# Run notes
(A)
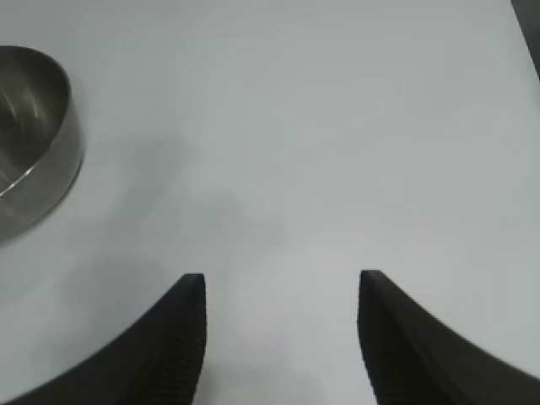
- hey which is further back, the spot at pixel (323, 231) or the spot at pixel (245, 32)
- I think the spot at pixel (245, 32).
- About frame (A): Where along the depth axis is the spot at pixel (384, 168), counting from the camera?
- 34.7 cm.
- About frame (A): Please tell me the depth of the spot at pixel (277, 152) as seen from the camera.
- That's 35.4 cm.
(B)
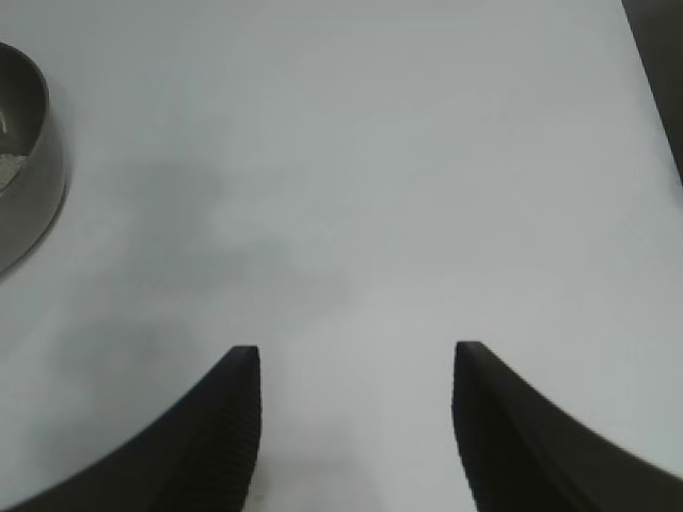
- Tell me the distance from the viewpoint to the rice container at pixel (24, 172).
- 28.1 cm from the camera.
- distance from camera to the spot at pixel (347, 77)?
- Estimated at 40.8 cm.
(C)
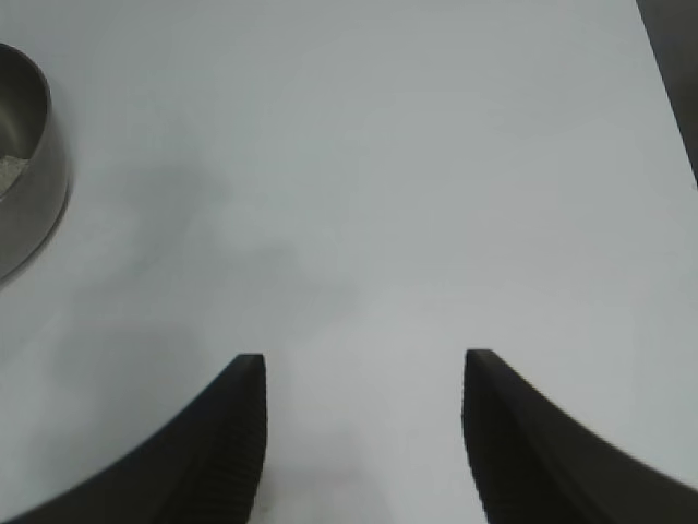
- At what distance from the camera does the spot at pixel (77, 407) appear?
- Its depth is about 28.1 cm.
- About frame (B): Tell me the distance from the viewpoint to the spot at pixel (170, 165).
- Maybe 36.0 cm.
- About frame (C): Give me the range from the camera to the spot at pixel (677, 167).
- That's 37.1 cm.
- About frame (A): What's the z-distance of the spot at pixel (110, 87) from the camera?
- The camera is 38.8 cm from the spot at pixel (110, 87).
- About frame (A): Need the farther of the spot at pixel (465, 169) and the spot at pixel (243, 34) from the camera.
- I think the spot at pixel (243, 34).
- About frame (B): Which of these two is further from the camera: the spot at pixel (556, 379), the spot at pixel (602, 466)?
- The more distant is the spot at pixel (556, 379).
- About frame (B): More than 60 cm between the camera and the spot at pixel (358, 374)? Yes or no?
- No
